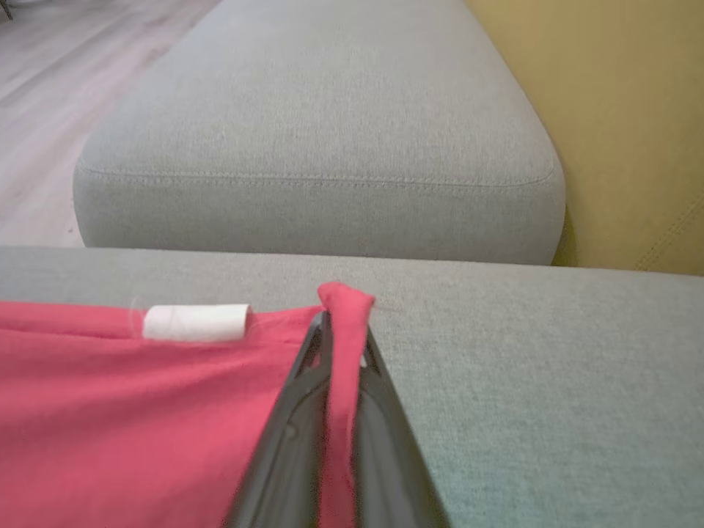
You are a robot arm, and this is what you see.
Q: depth of the point at (450, 420)
(Unit: cm) Reply in plain English.
A: 15.3 cm from the camera.
Q: Find the depth of the point at (589, 460). (Unit: cm) Reply in plain English.
A: Maybe 14.3 cm.
Q: Check the photo: how much farther is the point at (75, 43) than the point at (375, 205) (cm)? Reply in plain English.
A: Just about 129.1 cm.
Q: Measure how far the point at (375, 205) and the point at (175, 171) are from each other. (Unit: cm) Reply in plain English.
A: I get 20.2 cm.
Q: I'd like the distance from the camera to the point at (251, 187). (Unit: cm) Reply in plain English.
A: Looks like 35.8 cm.
Q: The point at (251, 187) is how far from the point at (589, 460) (cm)? Reply in plain English.
A: They're about 33.0 cm apart.
Q: Please report the distance between the lens and the point at (175, 171). (Unit: cm) Reply in plain English.
A: Maybe 36.0 cm.
Q: Not the pixel distance, the real one: how far is the point at (450, 420) from the point at (75, 43) (cm)? Reply in plain English.
A: About 228.8 cm apart.
